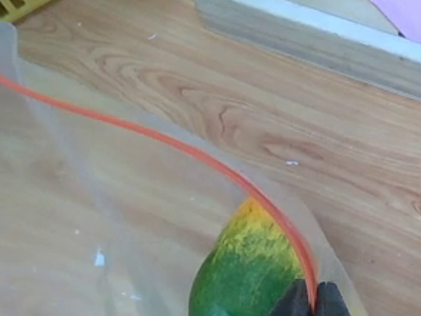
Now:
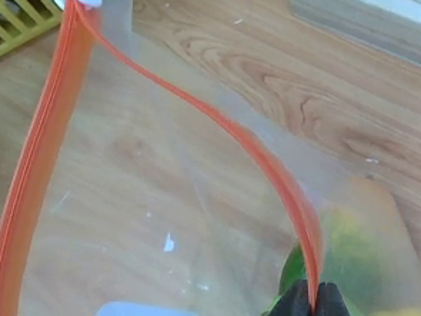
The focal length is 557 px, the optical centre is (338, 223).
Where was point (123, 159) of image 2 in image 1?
[46, 179]
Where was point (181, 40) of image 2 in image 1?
[96, 58]
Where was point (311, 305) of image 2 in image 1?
on the gripper
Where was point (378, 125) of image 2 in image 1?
[295, 128]
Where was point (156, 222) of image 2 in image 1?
[84, 238]
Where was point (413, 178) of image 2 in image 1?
[331, 176]
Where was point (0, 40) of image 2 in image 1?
out of view
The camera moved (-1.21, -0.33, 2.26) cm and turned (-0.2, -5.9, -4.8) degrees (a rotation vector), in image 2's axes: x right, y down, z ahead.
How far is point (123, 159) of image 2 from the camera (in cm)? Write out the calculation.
In image 1: (46, 179)
Lens distortion: small
Corrected for the turn = (46, 179) rotated by (0.2, 5.9, 4.8) degrees = (120, 158)
Disparity in x = 120 - 123 = -3 px, too small to triangulate
Depth by eye ~ 42.4 cm
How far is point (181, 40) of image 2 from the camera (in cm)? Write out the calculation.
In image 1: (96, 58)
Lens distortion: small
Corrected for the turn = (96, 58) rotated by (0.2, 5.9, 4.8) degrees = (175, 45)
Disparity in x = 175 - 181 = -6 px, too small to triangulate
Depth by eye ~ 45.2 cm
